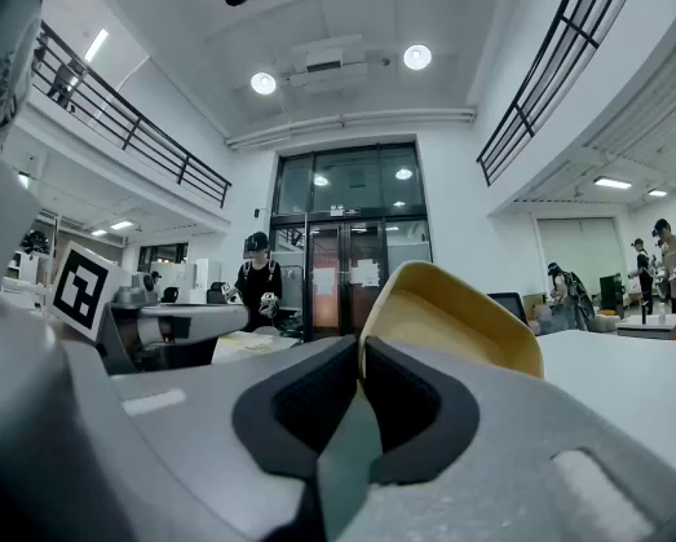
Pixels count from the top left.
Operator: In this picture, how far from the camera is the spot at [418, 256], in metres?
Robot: 3.58
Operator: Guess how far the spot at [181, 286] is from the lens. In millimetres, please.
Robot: 3793
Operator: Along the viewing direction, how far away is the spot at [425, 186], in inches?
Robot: 131
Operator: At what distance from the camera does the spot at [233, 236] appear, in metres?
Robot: 4.23
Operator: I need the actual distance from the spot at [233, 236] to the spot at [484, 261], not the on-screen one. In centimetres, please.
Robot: 522
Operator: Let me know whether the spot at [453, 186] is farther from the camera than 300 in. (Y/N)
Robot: N
